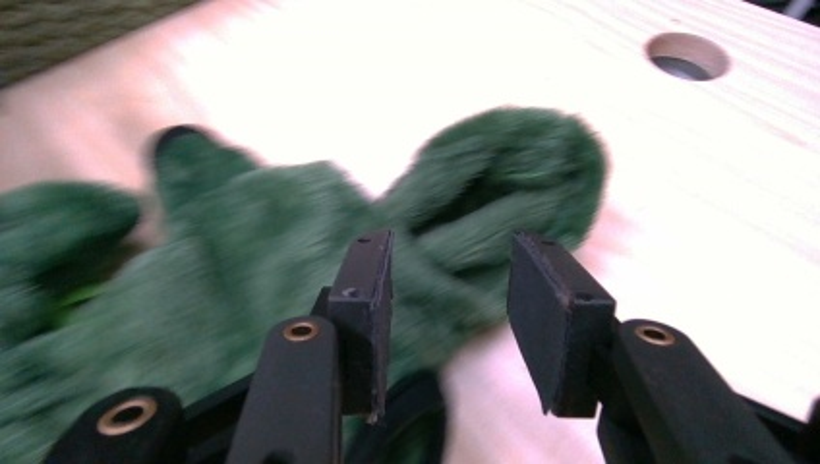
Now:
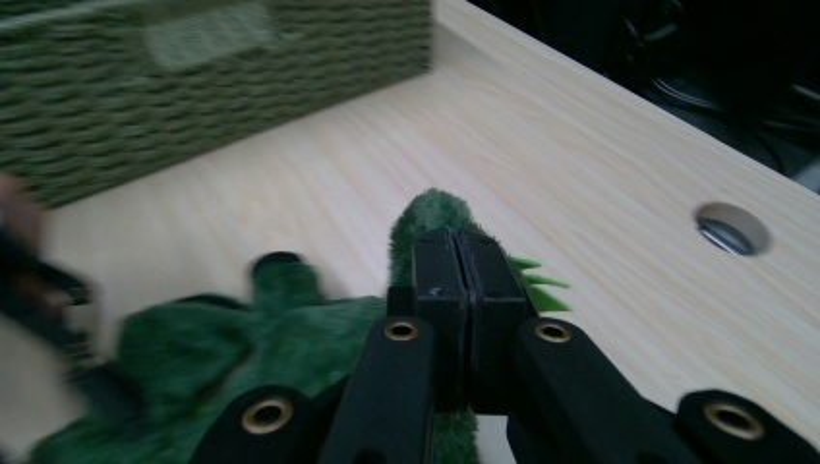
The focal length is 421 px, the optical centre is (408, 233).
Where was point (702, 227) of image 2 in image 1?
[656, 61]
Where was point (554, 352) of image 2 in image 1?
on the gripper
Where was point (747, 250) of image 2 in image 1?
[704, 77]
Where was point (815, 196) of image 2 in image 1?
[776, 15]
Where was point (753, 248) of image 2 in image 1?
[710, 75]
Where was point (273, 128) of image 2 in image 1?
[152, 23]
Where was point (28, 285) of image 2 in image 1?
moved
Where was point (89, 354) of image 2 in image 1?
moved
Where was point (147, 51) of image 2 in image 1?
out of view
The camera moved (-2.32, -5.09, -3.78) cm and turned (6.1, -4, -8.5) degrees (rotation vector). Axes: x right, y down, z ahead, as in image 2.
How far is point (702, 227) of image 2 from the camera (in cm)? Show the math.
In image 1: (656, 61)
Lens distortion: small
Without the rotation = (656, 61) rotated by (-6.1, 4, 8.5) degrees = (708, 145)
Parallax in y = 145 - 227 = -82 px
Pixels from centre = 145 - 233 = -88 px
Depth = (focal length * move down - pixels from centre * move ahead) / parallax = (421 * (-5.09) - (-88) * (-3.78)) / (-82) = (-2142.89 - 332.64) / (-82) = -2475.53 / (-82) = 30.2 cm
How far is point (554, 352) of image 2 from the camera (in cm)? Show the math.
In image 1: it moves with the camera, so can't triangulate
Depth ~ 6.7 cm
